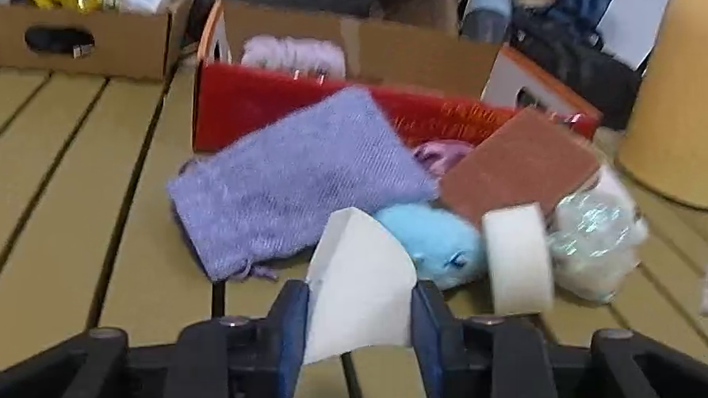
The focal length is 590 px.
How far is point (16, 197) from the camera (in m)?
0.320
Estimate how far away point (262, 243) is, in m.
0.306
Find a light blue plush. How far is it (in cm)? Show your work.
Pixel: (437, 244)
Opposite edges: (411, 204), (467, 282)
Size in the image = √((467 - 411)² + (282 - 204)²) = 96 px
Actual size ≈ 5.4 cm
Distance from the camera = focal length × actual size / size in the image = 590 × 5.4 / 96 = 33.2 cm
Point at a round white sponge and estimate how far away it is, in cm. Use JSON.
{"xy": [519, 258], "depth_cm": 29.4}
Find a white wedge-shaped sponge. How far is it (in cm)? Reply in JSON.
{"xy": [357, 289], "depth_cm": 14.4}
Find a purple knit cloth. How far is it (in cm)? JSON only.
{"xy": [292, 175], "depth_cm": 32.4}
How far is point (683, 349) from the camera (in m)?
0.310
